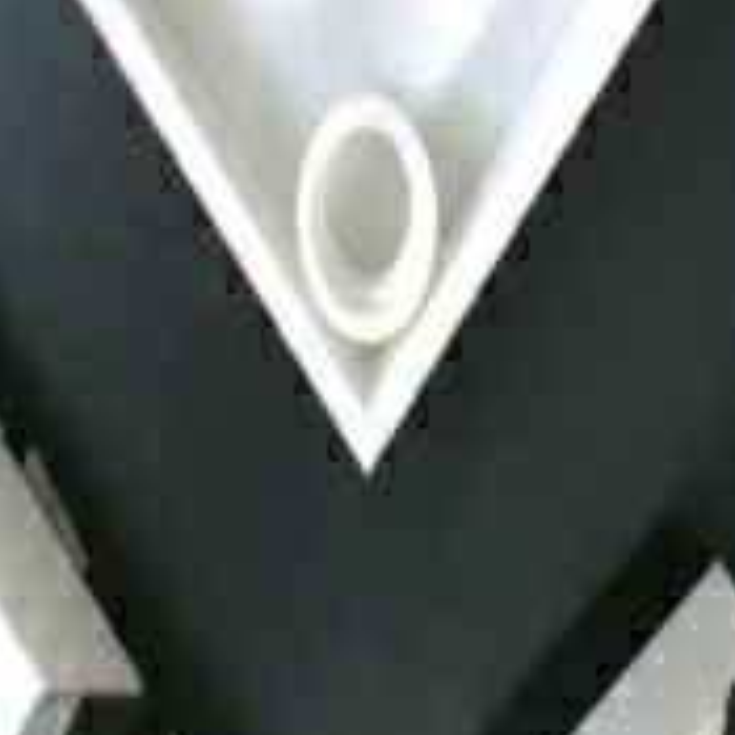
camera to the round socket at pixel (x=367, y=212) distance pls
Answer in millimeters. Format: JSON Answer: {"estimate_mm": 180}
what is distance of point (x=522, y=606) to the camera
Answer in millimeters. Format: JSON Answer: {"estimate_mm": 199}
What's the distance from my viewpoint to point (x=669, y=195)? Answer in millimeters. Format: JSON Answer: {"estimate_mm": 182}
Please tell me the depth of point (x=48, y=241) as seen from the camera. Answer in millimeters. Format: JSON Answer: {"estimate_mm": 184}
